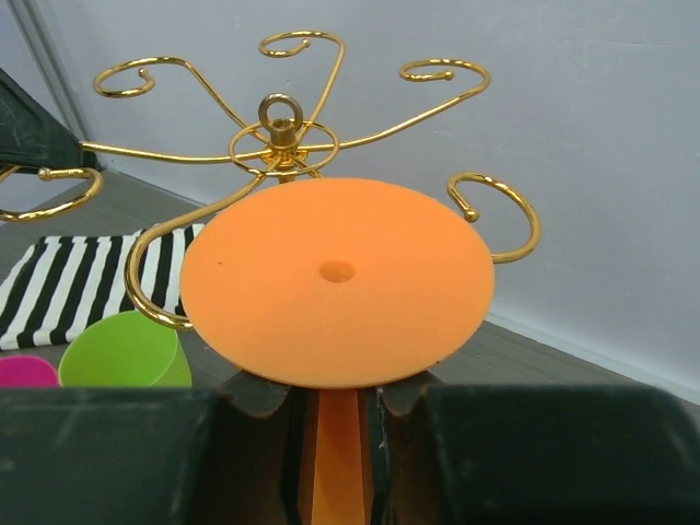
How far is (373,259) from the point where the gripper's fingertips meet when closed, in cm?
5.0

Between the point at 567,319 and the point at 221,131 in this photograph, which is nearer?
the point at 567,319

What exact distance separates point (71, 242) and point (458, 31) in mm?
611

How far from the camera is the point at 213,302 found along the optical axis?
0.093 meters

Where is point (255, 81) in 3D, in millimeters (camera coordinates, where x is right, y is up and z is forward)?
(-113, 236, 543)

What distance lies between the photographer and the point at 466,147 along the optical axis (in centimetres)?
45.5

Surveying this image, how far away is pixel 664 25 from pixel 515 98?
0.116 m

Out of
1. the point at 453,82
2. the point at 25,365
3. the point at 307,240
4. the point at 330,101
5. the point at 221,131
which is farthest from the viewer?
the point at 221,131

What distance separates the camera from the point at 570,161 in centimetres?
40.9

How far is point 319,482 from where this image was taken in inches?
4.40

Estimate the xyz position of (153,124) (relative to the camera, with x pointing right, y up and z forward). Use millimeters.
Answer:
(-312, 235, 699)

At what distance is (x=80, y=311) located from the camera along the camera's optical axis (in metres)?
0.552

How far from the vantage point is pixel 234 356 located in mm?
82

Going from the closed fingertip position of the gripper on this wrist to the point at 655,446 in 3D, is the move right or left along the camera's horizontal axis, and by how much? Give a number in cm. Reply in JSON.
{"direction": "right", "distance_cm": 2.5}

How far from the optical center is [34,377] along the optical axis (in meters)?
0.319

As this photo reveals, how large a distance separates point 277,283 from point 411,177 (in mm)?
439

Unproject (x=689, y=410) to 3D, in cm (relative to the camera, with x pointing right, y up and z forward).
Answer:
(36.6, -15.2, 45.0)

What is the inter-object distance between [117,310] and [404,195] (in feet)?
1.735

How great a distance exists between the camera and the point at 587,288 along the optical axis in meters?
0.480

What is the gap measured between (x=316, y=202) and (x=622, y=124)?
0.365 metres

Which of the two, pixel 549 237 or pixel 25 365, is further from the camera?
pixel 549 237

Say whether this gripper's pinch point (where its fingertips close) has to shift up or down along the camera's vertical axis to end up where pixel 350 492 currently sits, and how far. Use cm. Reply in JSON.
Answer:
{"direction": "down", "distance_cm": 4.1}

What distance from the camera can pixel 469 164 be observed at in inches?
18.25

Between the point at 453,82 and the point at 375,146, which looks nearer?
the point at 453,82

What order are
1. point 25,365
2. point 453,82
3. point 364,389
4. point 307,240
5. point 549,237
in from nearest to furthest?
point 364,389
point 307,240
point 25,365
point 453,82
point 549,237

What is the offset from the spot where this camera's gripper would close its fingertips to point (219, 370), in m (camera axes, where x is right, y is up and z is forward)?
(-0.142, -0.101, 0.344)

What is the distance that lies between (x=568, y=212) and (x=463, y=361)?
7.82 inches
